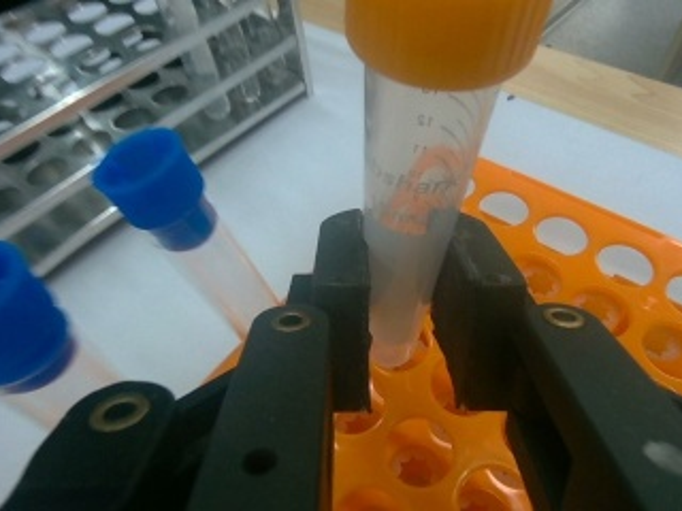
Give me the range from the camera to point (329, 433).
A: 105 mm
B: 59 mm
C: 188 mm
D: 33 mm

B

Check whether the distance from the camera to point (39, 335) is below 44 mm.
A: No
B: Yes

A

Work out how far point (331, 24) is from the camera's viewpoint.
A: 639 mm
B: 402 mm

B

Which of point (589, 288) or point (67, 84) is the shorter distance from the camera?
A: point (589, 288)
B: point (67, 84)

A

